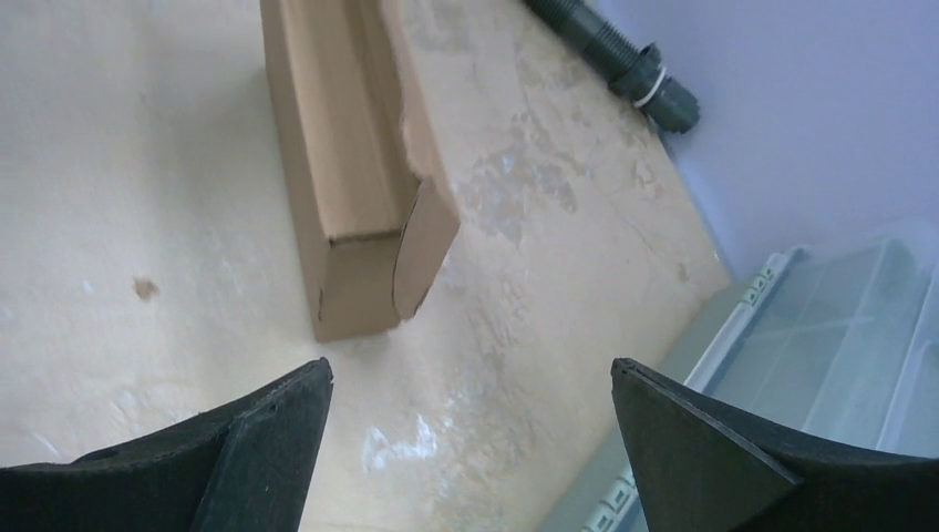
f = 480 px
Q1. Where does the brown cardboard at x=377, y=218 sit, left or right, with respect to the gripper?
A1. Left

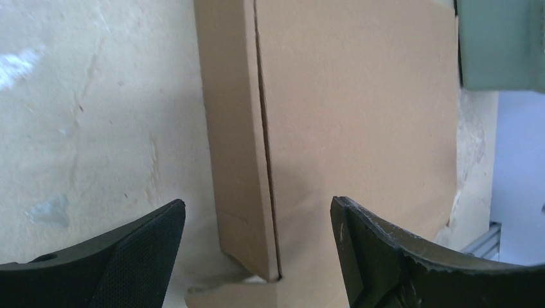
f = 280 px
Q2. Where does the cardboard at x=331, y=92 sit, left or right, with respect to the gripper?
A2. Right

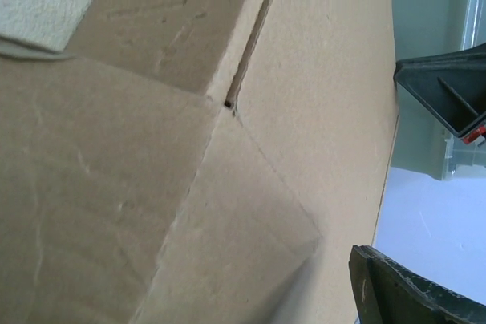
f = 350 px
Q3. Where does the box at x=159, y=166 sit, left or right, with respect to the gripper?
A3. Left

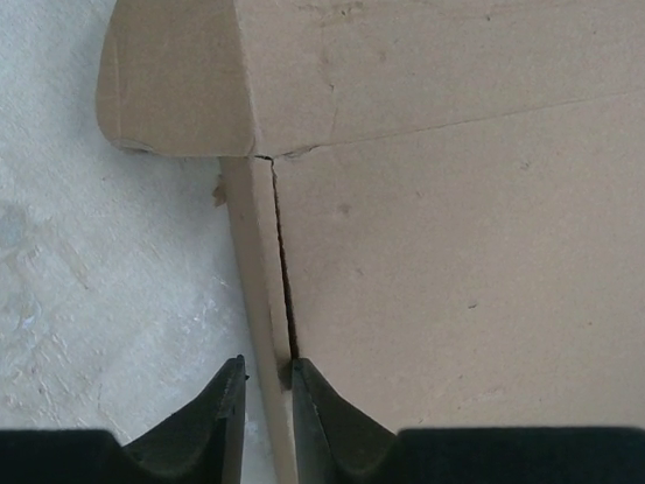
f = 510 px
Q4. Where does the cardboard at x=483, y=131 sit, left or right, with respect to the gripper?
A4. Right

